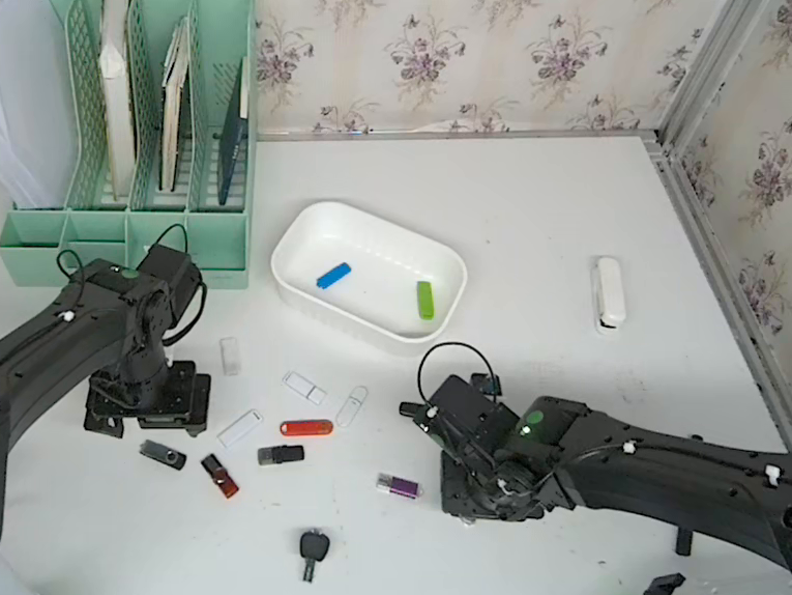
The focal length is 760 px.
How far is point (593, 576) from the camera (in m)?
0.81
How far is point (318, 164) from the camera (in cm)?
122.9
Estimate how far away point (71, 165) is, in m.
1.09
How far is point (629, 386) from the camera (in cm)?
95.9
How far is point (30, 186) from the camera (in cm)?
104.3
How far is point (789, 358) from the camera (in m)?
1.02
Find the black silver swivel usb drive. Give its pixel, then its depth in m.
(173, 458), 0.887 m
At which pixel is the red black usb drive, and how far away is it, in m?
(216, 470), 0.877 m
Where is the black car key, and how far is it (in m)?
(313, 543), 0.801 m
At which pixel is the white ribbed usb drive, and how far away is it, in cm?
(304, 388), 94.7 cm
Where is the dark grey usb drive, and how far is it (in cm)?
(275, 455), 89.7 cm
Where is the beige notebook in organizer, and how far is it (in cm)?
(174, 66), 102.3 cm
